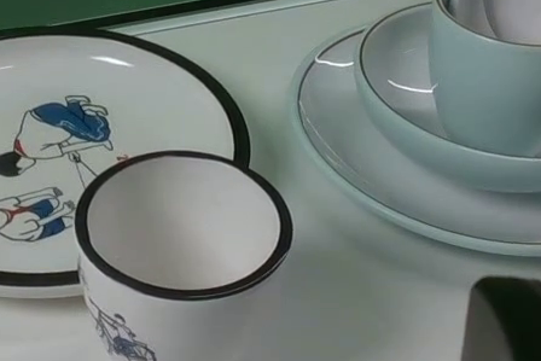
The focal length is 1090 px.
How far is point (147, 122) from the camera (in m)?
0.55
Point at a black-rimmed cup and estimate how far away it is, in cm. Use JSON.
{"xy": [182, 225], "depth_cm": 42.0}
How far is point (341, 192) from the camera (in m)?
0.51
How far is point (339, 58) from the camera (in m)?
0.57
